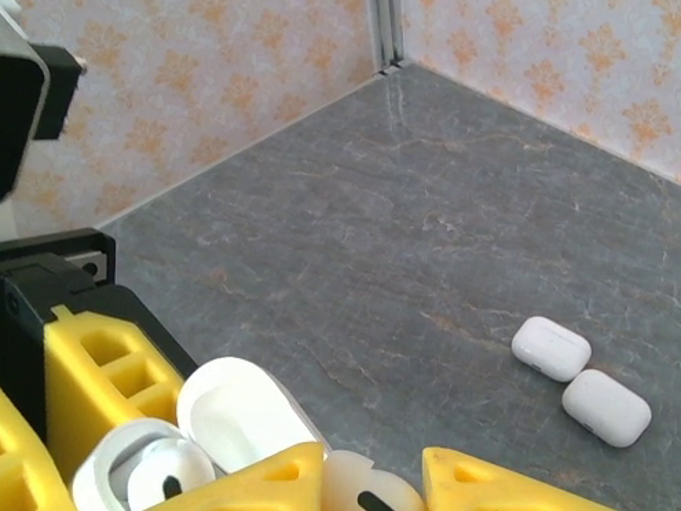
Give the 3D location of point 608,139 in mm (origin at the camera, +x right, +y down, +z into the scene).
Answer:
(321, -139, 624)

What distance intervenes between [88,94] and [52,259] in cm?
58.6

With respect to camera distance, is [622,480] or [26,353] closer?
[26,353]

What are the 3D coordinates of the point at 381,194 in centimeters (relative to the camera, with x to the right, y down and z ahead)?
(4.8, -6.9, 62.0)

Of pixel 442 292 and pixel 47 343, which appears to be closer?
pixel 47 343

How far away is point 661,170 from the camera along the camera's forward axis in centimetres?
58.9

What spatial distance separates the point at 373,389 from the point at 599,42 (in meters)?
0.454

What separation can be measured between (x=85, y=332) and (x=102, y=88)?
0.616 meters

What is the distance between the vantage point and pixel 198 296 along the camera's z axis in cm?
55.8

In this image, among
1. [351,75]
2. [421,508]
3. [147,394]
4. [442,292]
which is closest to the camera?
[421,508]

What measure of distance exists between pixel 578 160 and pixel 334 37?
0.418m

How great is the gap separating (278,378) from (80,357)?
0.356m

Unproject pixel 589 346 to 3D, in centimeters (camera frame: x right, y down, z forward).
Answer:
(21.2, 7.7, 44.1)

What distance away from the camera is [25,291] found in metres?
0.135

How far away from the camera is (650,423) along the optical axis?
38.7 cm

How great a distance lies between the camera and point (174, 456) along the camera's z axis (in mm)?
99

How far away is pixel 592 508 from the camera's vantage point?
0.065 metres

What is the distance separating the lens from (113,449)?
0.103 metres

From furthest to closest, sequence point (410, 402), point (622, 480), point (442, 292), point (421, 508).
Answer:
point (442, 292) → point (410, 402) → point (622, 480) → point (421, 508)

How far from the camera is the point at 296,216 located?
2.025 feet

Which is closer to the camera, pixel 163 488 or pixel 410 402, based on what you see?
pixel 163 488

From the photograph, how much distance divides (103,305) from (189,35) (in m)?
0.635

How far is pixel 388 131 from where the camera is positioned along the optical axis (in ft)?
2.314
